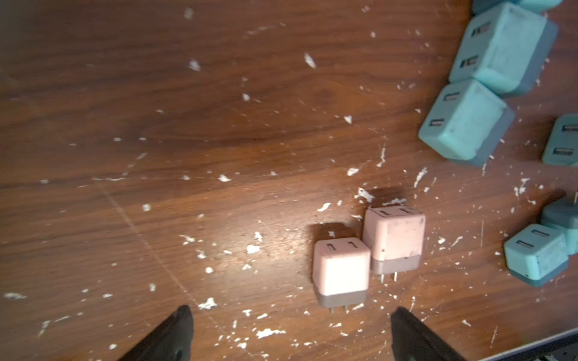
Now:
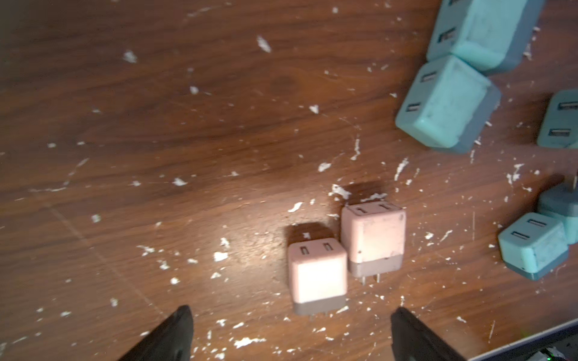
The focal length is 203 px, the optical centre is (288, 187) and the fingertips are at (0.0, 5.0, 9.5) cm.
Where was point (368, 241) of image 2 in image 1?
[391, 241]
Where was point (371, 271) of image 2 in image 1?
[391, 269]
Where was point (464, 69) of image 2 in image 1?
[484, 91]
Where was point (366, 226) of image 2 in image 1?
[390, 226]
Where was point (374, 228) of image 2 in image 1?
[397, 229]
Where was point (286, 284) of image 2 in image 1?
[309, 278]
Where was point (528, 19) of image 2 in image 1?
[541, 52]
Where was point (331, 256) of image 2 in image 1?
[357, 253]
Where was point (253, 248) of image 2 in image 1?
[282, 243]
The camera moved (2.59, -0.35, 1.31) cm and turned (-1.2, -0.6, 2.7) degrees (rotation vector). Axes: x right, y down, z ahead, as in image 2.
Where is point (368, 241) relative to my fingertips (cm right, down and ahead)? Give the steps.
In image 1: (391, 241)
Lens distortion: small
Corrected for the turn = (391, 241) rotated by (1.2, 0.6, -2.7) degrees = (395, 232)
Parallax in x = 395 - 368 = 27 px
Pixels from centre = 395 - 288 = 107 px
Depth = (focal length * move right - pixels from centre * move ahead) / parallax = (203 * 2.59 - 107 * 1.31) / 27 = (525.77 - 140.17) / 27 = 385.6 / 27 = 14.3 cm
Right of the camera ~ 5.6 cm
Down from the camera ~ 3.6 cm
From the fingertips = (right, down, depth) - fingertips = (5.6, 3.6, 14.3) - (0.0, 5.0, 9.5) = (5.6, -1.4, 4.8) cm
Between the fingers? no
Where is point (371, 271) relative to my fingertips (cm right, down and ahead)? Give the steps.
In image 1: (391, 269)
Lens distortion: small
Corrected for the turn = (391, 269) rotated by (1.2, 0.6, -2.7) degrees = (397, 260)
Parallax in x = 397 - 371 = 26 px
Pixels from centre = 397 - 288 = 109 px
Depth = (focal length * move right - pixels from centre * move ahead) / parallax = (203 * 2.59 - 109 * 1.31) / 26 = (525.77 - 142.79) / 26 = 382.98 / 26 = 14.7 cm
Right of the camera ~ 6.0 cm
Down from the camera ~ 5.7 cm
From the fingertips = (right, down, depth) - fingertips = (6.0, 5.7, 14.7) - (0.0, 5.0, 9.5) = (6.0, 0.7, 5.2) cm
Between the fingers? no
